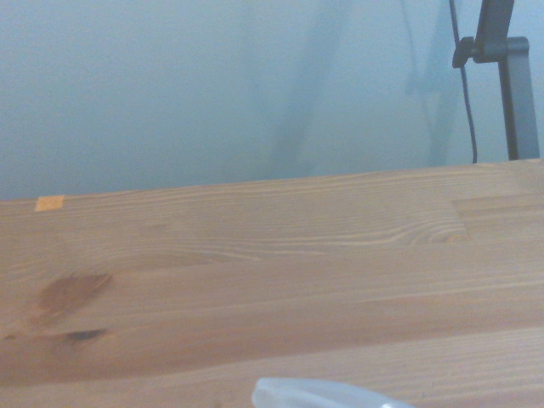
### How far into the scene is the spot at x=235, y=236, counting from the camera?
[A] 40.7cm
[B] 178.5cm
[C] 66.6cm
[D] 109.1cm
A

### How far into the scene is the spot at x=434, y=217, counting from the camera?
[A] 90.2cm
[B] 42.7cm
B

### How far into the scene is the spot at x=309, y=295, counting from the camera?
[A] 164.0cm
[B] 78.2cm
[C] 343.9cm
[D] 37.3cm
D

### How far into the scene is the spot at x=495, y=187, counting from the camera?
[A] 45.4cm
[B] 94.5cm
A

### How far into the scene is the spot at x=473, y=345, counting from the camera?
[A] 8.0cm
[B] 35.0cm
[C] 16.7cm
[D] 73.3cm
B

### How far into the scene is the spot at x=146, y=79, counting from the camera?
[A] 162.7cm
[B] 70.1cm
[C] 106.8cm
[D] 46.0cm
B

